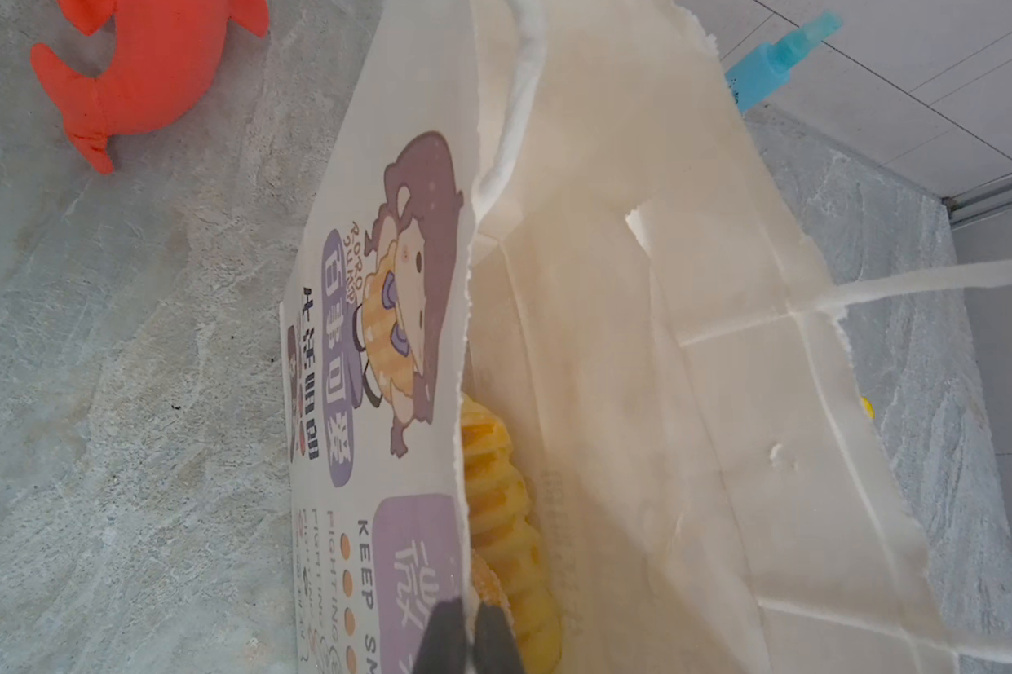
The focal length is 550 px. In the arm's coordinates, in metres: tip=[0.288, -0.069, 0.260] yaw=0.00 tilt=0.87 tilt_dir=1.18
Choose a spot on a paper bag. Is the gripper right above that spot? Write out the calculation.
Paper bag: at (714, 533)
Going straight down, the gripper lands at: (383, 592)
Gap right in the image ~ 0.129 m
Gap up in the image ~ 0.008 m
Image right, in the arm's axes = (cos(yaw), sin(yaw)) = (cos(0.00), sin(0.00)) = (1.000, 0.000)
Image up, in the arm's axes = (-sin(yaw), cos(yaw)) = (0.000, 1.000)
Move = gap right * image right + gap up * image up = 0.129 * (1.000, 0.000) + 0.008 * (0.000, 1.000) = (0.129, 0.008) m
New position = tip + move = (0.288, -0.069) + (0.129, 0.008) = (0.417, -0.061) m
Distance to move = sqrt(0.129**2 + 0.008**2) = 0.129 m
Lined up (within 0.02 m)? 0.129 >= 0.02, so no
